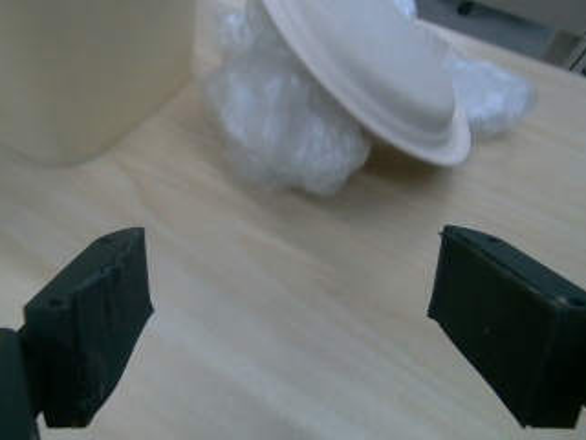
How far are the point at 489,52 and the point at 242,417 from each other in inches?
15.63

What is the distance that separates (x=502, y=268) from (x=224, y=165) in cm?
18.2

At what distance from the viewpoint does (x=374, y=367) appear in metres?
0.18

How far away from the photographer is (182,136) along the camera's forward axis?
246 mm

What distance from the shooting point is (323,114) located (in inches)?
8.17

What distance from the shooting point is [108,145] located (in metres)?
0.23

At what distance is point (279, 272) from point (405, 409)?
0.266ft

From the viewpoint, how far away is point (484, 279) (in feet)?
0.28

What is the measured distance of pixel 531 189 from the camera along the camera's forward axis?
0.913 ft

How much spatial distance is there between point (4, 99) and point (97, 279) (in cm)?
16.6

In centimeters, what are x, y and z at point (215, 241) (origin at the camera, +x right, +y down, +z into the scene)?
(-4.1, 1.1, 20.3)

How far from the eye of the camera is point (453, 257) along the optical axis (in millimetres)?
94

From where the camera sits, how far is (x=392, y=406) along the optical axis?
0.563ft

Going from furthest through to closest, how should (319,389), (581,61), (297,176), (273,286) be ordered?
(581,61), (297,176), (273,286), (319,389)

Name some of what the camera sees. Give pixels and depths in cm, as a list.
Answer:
- cream bin (52, 76): 17.1 cm

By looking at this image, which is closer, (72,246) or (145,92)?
(72,246)

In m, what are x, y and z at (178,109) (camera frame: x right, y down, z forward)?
(-0.077, -0.075, 0.262)

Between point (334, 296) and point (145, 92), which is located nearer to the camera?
point (334, 296)
